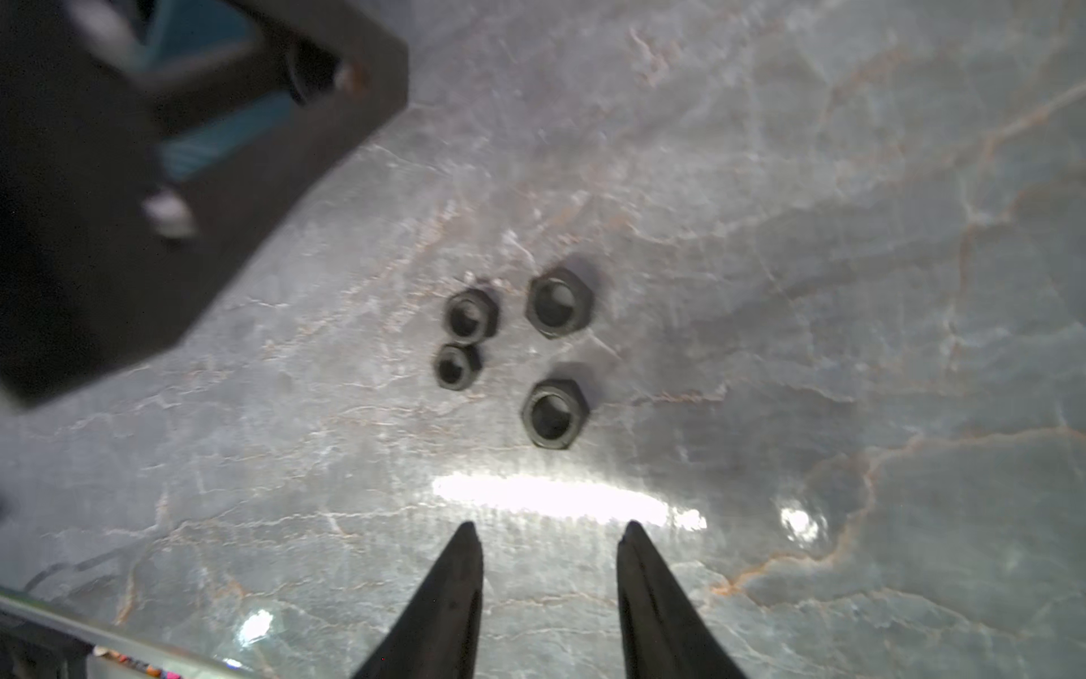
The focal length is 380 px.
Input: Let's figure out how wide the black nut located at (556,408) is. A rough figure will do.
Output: 25 millimetres
